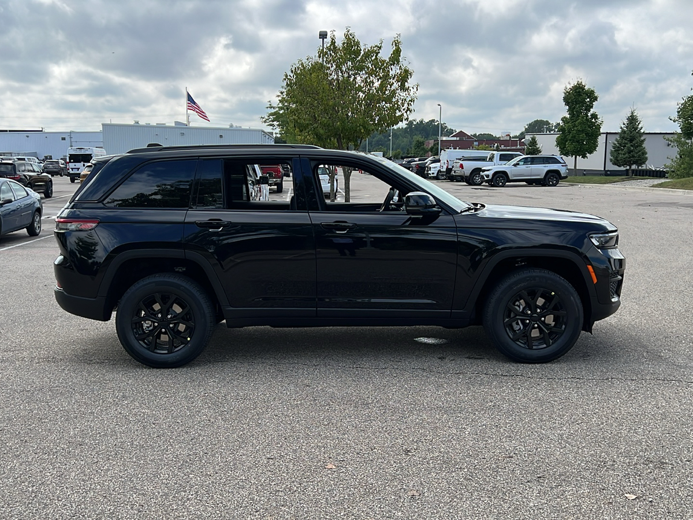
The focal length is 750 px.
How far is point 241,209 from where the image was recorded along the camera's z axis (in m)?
6.00

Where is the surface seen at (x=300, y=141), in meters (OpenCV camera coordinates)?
(-1.81, -4.66, 29.27)

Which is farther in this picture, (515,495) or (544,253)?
(544,253)

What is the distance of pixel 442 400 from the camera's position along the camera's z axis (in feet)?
16.8

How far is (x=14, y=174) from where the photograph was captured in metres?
29.0

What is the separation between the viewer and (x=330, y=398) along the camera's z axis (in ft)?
17.0

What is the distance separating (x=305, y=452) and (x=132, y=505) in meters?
1.03

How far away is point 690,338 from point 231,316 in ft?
13.6

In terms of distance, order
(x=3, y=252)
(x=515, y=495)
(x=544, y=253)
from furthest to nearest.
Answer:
(x=3, y=252) > (x=544, y=253) > (x=515, y=495)

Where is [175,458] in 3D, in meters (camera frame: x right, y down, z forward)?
(-0.95, 1.11, 4.14)

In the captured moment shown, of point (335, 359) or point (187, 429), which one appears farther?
point (335, 359)

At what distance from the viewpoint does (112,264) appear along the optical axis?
5870mm

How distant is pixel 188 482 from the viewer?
12.6 feet

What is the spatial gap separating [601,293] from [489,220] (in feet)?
3.52

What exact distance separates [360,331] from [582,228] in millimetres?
2359

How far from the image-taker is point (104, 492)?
3719 millimetres

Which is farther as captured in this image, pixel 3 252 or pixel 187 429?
pixel 3 252

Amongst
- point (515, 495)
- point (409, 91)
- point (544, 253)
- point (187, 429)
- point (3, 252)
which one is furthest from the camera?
point (409, 91)

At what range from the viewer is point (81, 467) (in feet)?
13.2

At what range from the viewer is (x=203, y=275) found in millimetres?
6060

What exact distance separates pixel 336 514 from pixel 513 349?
9.28 ft

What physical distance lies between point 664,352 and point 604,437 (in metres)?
2.32

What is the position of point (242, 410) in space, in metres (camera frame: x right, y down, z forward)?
(-0.69, 1.00, 4.95)
